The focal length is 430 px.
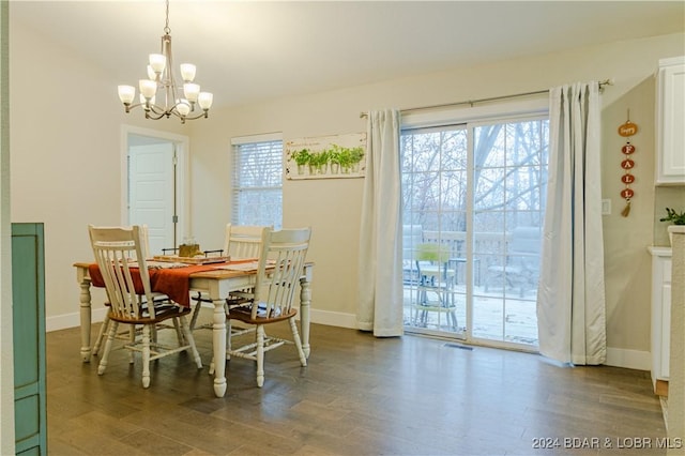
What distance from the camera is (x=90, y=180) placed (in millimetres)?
4570

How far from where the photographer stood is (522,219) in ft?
12.0

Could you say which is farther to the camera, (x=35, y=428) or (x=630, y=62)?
(x=630, y=62)

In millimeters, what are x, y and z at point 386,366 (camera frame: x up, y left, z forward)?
(-1038, -333, 3238)

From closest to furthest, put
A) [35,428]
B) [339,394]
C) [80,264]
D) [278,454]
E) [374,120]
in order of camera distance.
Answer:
[35,428] < [278,454] < [339,394] < [80,264] < [374,120]

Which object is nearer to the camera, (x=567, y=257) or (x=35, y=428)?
(x=35, y=428)

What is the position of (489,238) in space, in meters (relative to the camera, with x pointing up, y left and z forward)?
(-0.09, -1.30, 3.81)

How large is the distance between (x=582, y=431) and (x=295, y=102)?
3.99 meters

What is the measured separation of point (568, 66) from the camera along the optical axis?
344 cm

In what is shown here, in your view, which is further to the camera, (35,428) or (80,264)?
(80,264)

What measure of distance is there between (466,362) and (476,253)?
1.00m

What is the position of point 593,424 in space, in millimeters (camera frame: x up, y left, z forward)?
(-1055, -1349, 2322)

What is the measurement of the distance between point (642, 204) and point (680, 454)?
7.84 ft

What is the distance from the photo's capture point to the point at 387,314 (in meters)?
4.07

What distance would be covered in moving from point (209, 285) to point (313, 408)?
3.14 ft

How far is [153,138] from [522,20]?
4235 mm

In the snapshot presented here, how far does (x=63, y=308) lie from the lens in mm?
4336

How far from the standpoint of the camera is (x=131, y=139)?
18.5 feet

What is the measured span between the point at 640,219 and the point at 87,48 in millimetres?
5195

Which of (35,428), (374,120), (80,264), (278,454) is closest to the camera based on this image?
(35,428)

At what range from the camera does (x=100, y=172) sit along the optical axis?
465 cm

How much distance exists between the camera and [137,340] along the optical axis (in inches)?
133

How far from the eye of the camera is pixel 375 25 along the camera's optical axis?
3479mm
